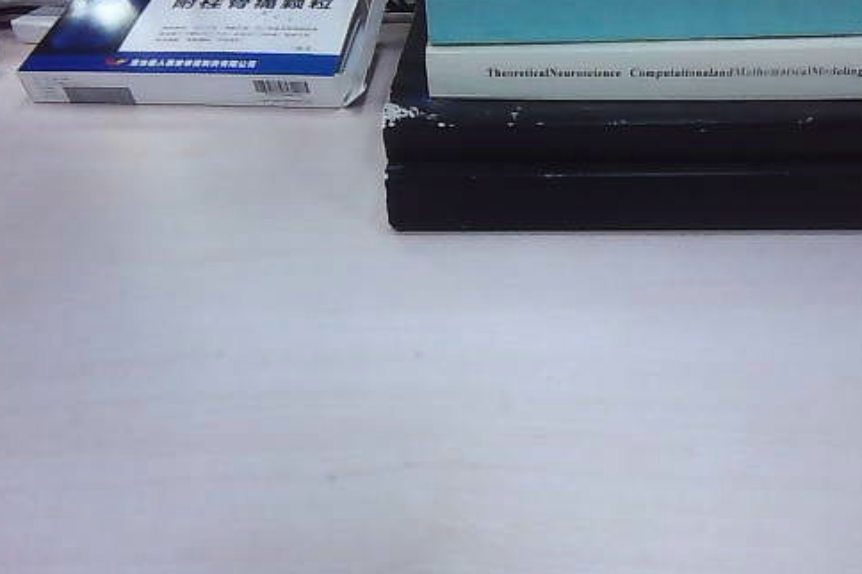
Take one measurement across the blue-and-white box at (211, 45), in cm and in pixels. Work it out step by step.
Real span ≈ 19.6 cm
Endpoints: (40, 44), (375, 47)
Apparent span = sqrt((375 - 40)^2 + (47 - 44)^2) = 335 px
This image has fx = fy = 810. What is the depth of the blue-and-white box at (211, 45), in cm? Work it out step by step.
Distance from the camera = focal length * real span / apparent span = 810 * 19.6 / 335 = 47.4 cm
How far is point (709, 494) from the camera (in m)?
0.252
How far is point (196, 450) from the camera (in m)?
0.268
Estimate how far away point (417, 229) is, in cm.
36.9
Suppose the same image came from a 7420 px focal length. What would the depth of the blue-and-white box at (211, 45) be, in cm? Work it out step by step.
Distance from the camera = focal length * real span / apparent span = 7420 * 19.6 / 335 = 434.1 cm
